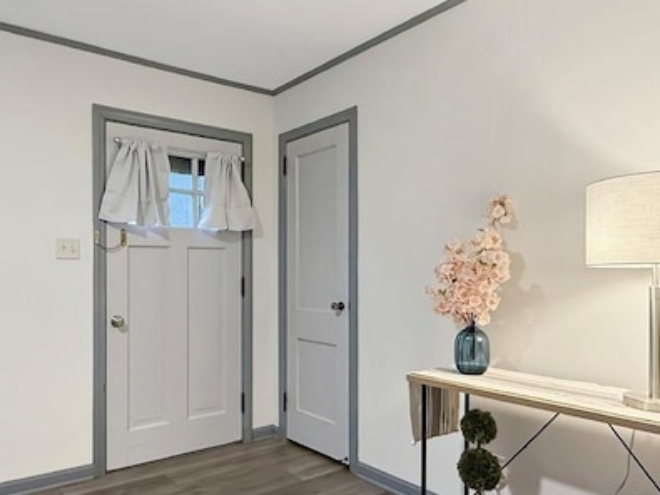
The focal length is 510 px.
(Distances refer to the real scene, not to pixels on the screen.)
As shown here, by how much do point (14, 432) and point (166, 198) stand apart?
5.14ft

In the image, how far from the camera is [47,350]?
8.57 ft

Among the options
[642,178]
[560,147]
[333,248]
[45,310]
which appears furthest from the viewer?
[333,248]

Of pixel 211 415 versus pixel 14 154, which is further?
pixel 211 415

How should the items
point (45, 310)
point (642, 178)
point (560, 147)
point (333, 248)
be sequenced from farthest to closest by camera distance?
1. point (333, 248)
2. point (45, 310)
3. point (560, 147)
4. point (642, 178)

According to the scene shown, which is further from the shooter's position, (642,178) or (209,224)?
(209,224)

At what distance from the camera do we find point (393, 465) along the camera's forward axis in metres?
2.76

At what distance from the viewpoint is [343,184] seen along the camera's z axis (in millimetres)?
3130

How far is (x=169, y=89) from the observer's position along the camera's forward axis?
10.4 feet

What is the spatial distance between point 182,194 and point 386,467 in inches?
81.1

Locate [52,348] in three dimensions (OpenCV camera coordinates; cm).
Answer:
(-154, 56, 263)

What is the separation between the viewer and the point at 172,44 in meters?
2.88

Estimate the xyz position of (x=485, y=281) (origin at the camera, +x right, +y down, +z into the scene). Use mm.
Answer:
(598, 141, 2077)

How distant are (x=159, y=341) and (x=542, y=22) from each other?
260 cm

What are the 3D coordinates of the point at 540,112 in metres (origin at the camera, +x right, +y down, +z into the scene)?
(0.86, -0.55, 2.26)

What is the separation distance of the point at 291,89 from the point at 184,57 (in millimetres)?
786

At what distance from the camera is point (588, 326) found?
207cm

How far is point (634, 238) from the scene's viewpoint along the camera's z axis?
1559 mm

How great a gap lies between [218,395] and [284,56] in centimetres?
221

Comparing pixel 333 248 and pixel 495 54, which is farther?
pixel 333 248

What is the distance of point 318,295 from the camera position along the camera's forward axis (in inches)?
129

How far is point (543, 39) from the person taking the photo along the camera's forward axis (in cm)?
227

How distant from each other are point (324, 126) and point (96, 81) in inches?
54.6
